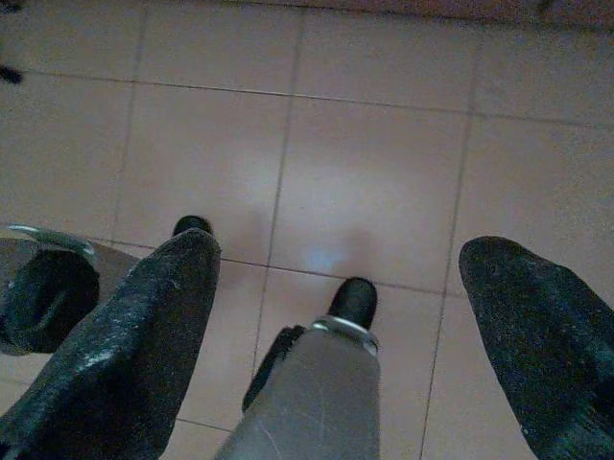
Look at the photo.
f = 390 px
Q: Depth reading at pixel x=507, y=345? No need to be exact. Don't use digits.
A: Eight centimetres.
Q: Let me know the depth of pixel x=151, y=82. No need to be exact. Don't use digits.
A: Sixty-nine centimetres.
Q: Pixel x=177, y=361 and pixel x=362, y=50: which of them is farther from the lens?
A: Pixel x=362, y=50.
